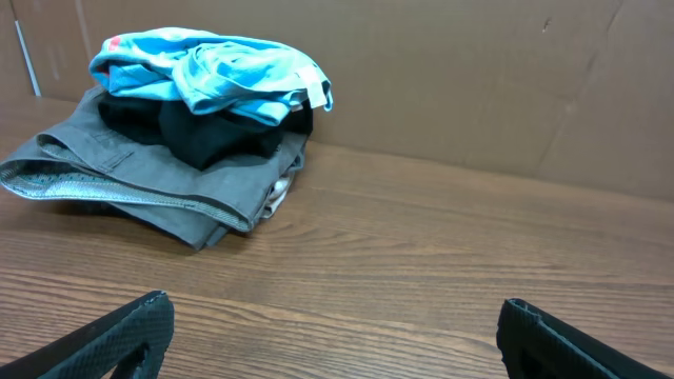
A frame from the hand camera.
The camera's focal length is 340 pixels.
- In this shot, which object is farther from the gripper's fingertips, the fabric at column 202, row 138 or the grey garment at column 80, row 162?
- the grey garment
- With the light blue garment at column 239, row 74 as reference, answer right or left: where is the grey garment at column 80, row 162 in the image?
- left
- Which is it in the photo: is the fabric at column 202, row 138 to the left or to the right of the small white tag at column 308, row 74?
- left
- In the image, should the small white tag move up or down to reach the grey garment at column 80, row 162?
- down
